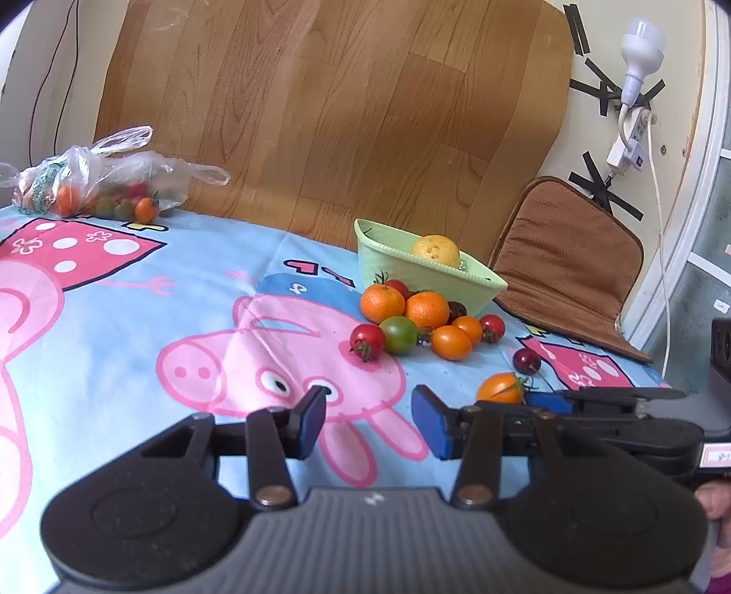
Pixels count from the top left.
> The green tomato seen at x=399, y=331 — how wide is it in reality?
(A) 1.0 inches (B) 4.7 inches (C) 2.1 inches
A
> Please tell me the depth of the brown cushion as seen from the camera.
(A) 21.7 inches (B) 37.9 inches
A
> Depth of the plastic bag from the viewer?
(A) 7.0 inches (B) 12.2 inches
B
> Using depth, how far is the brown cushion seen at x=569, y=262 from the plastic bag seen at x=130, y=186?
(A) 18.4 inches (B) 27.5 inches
B
